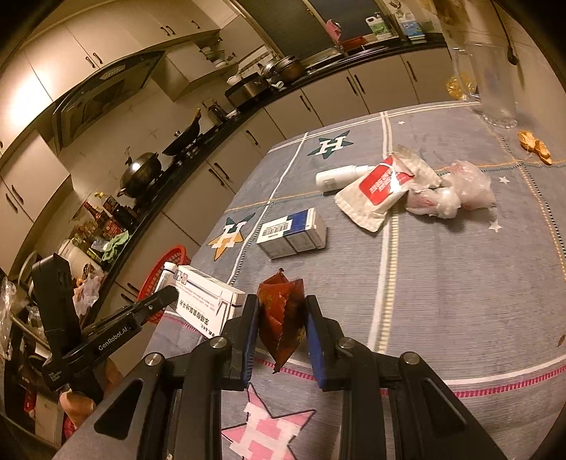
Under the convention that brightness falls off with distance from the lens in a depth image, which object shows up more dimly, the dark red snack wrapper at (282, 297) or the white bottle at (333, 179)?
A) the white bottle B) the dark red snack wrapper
A
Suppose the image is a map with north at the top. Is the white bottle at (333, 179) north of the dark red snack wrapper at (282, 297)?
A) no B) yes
B
